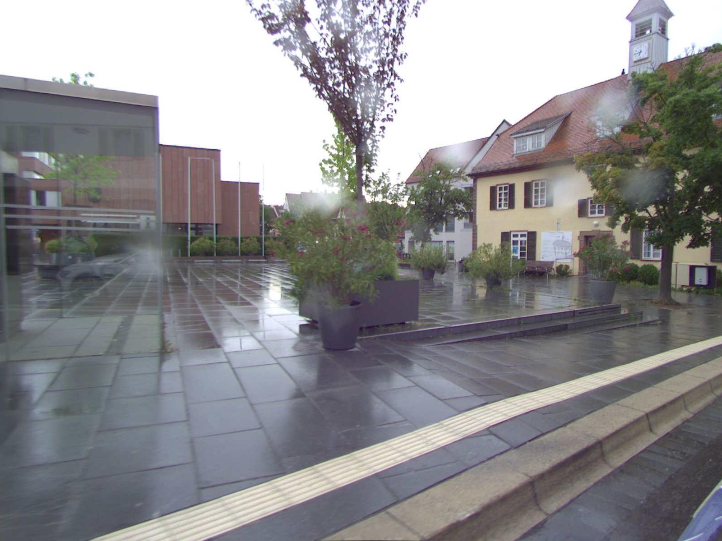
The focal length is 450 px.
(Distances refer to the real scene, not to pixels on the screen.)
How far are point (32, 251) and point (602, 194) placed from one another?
15417mm

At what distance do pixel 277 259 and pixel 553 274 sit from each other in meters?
23.3

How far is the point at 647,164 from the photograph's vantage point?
12.3 meters

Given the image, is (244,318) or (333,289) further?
(244,318)

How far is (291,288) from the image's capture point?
5724 mm

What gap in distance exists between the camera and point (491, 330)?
25.9ft

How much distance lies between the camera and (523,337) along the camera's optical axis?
780 cm

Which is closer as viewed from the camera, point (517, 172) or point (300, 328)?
point (300, 328)

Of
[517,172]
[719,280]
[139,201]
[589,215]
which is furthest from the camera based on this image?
[139,201]

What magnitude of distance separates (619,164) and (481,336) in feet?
36.0

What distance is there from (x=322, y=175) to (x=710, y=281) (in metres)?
17.1

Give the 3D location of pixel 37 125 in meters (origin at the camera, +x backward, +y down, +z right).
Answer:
(-5.52, -1.69, -3.90)

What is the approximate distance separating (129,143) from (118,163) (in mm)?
37037

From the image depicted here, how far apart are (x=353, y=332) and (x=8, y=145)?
517cm

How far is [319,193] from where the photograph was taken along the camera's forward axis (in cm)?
573

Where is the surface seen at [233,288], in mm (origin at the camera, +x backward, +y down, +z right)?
(-12873, 492, -3613)

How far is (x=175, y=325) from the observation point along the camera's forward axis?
7.09 meters

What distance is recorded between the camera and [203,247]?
36857mm

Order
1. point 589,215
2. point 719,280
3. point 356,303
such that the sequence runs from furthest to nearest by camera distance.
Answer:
1. point 589,215
2. point 719,280
3. point 356,303

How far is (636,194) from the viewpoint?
1565cm

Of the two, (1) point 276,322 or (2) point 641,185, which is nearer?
(1) point 276,322

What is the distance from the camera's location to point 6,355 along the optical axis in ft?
16.7

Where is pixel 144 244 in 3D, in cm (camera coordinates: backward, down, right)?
(-3504, -196, -1667)
